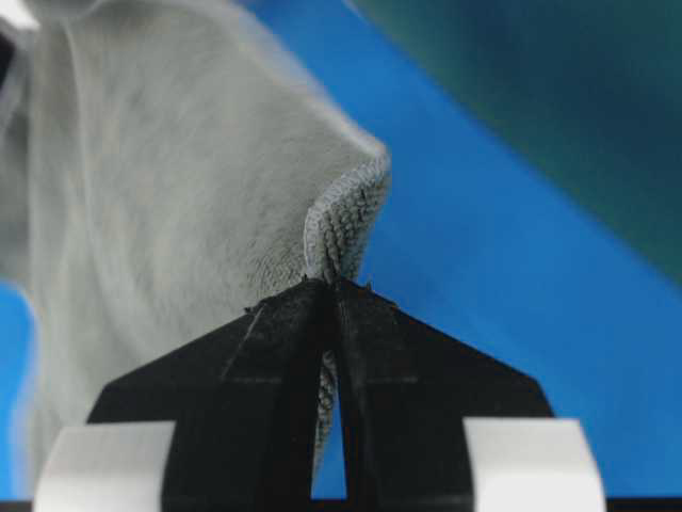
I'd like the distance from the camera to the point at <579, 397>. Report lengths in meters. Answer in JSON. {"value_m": 0.460}
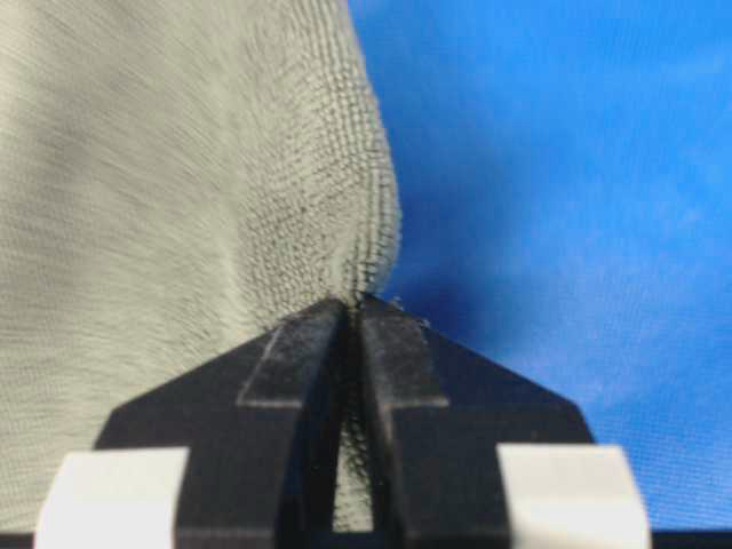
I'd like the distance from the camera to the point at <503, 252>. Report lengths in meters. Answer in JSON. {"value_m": 0.202}
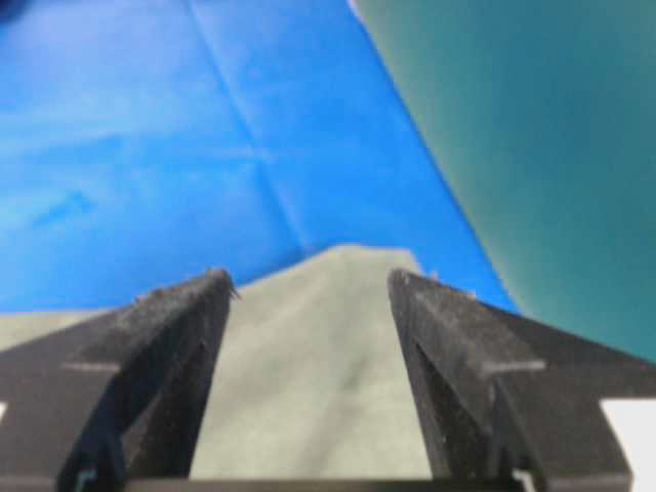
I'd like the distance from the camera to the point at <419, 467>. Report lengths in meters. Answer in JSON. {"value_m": 0.390}
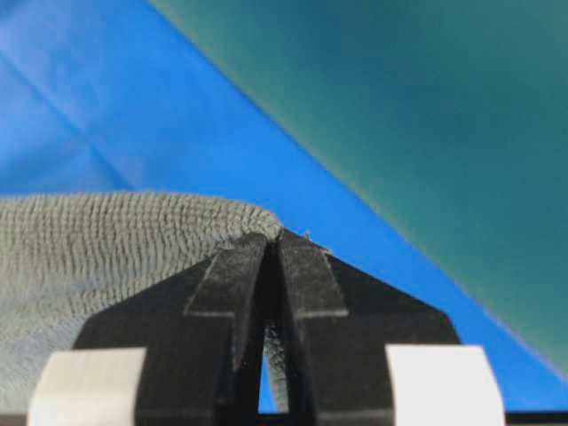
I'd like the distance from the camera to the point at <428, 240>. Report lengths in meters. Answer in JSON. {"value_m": 0.409}
